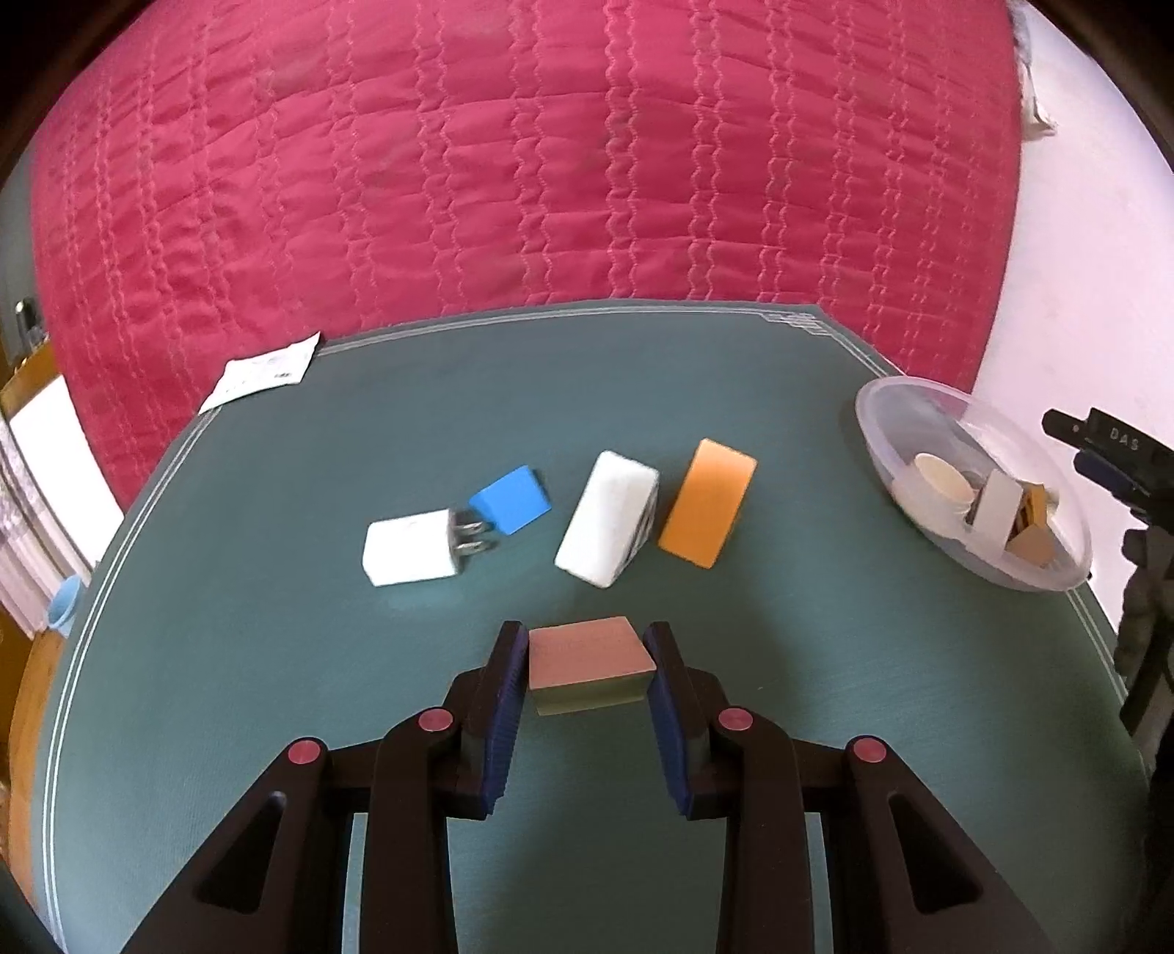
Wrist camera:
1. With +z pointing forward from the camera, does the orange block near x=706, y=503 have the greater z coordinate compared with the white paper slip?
no
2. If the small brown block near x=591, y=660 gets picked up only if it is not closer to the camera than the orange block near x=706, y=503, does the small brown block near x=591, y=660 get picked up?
no
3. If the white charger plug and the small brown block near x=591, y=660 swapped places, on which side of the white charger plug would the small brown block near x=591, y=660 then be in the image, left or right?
left
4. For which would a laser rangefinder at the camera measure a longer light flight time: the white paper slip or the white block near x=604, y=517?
the white paper slip
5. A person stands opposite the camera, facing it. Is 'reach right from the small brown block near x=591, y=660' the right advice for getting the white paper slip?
yes
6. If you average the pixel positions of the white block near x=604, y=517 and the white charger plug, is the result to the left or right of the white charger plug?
right
